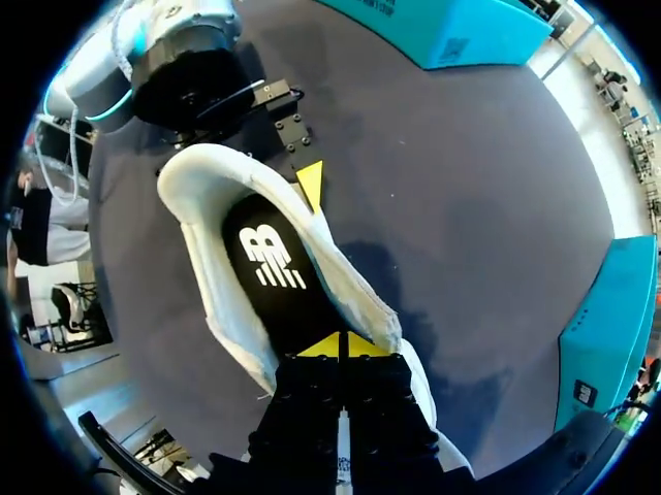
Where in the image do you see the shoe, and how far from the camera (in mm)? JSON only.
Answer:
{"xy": [208, 242], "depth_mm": 105}

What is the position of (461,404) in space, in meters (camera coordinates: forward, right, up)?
(0.180, 0.135, -0.176)

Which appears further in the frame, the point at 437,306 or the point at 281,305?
the point at 437,306

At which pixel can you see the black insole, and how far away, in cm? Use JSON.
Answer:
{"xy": [271, 268], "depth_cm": 11.6}

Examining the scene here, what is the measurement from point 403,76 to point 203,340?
0.381m

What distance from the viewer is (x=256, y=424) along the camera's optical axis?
0.184 metres

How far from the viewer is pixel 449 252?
185mm

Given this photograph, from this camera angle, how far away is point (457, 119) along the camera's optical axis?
188mm

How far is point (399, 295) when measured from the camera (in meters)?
0.185

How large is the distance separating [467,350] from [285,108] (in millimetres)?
269

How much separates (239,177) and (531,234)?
0.282 meters

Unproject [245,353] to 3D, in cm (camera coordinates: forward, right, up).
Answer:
(9.3, -5.0, -5.0)

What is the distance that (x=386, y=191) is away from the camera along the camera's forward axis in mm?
187

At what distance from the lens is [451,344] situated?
7.19 inches

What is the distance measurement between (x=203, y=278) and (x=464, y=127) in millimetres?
275

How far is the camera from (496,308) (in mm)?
182

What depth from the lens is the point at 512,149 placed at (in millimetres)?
185

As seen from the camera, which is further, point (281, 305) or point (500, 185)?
point (500, 185)

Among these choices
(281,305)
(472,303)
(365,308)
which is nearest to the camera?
(365,308)
